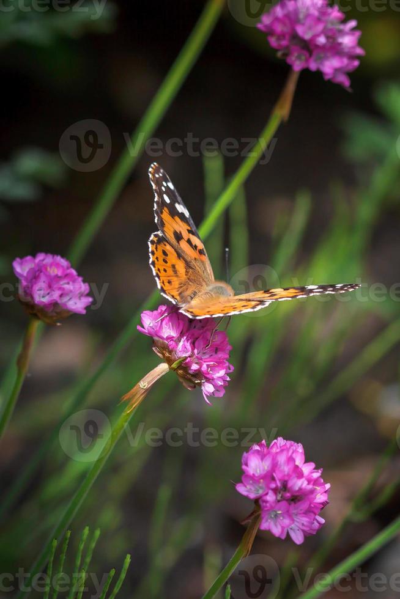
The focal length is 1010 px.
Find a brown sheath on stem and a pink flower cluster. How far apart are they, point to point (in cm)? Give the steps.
Brown sheath on stem: pixel (287, 96), depth ≈ 27.0 cm
Pink flower cluster: pixel (284, 488), depth ≈ 21.5 cm
Difference in the image plane ≈ 9.5 cm
Depth difference = 27.0 - 21.5 = 5.5 cm
Straight-line distance = √(difference in the image plane² + depth difference²) = √(9.5² + 5.5²) = 11.0 cm
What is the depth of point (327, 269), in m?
0.356
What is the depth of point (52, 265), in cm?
24.9
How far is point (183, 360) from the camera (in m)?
0.228
